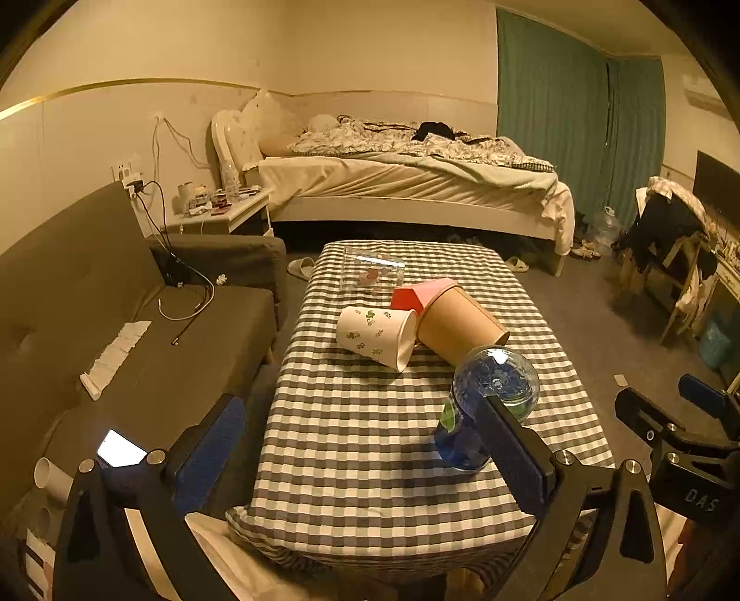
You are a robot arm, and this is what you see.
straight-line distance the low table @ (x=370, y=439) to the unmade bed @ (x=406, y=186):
1396 millimeters
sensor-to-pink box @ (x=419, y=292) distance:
351 millimeters
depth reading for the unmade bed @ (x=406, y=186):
1376 millimeters
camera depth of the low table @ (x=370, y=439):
264 millimeters
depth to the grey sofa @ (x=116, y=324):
664 millimeters
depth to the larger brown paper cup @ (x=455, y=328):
300 millimeters
